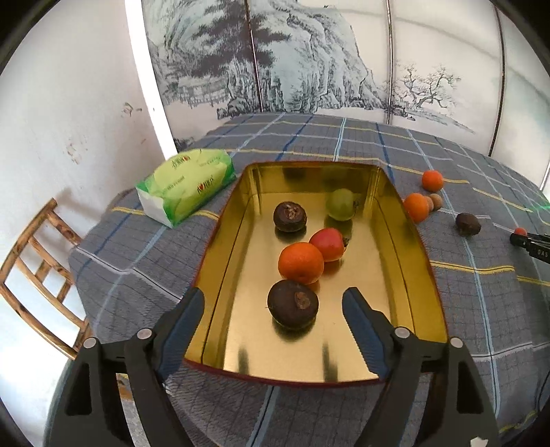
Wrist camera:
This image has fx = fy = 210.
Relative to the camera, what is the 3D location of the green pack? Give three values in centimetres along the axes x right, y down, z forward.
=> -11.1, -7.4, 25.9
